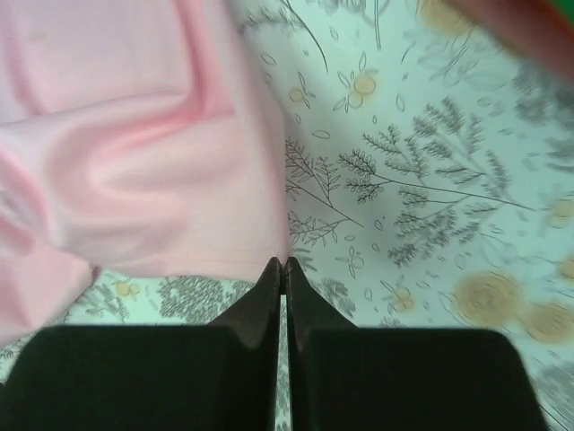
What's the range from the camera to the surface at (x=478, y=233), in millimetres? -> roughly 218 millimetres
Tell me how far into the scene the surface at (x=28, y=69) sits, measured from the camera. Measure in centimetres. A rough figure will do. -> roughly 25 centimetres
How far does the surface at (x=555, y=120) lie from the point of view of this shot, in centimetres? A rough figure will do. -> roughly 20 centimetres
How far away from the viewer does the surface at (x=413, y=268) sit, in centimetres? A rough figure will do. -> roughly 23 centimetres
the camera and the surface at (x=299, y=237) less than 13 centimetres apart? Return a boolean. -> false
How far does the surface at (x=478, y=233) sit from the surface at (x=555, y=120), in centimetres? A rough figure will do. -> roughly 8 centimetres
